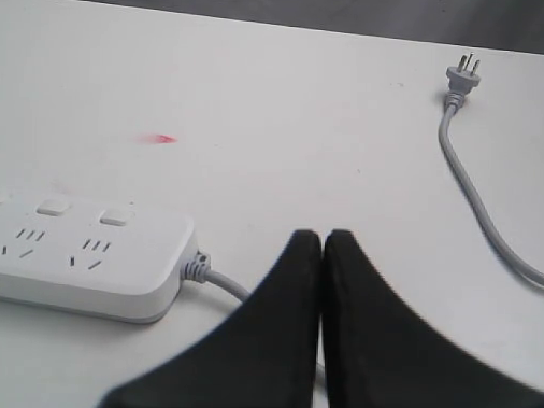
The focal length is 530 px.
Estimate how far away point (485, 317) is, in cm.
32.3
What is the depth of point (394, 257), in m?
0.359
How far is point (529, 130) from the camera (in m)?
0.506
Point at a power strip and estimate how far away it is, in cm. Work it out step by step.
Location: (52, 250)
Edge pixels: (69, 310), (87, 199)
Span in the image = sqrt((87 - 69)^2 + (310 - 199)^2) = 112 px
Real span ≈ 6.8 cm
Distance from the camera = focal length * real span / span in the image = 530 * 6.8 / 112 = 32.2 cm
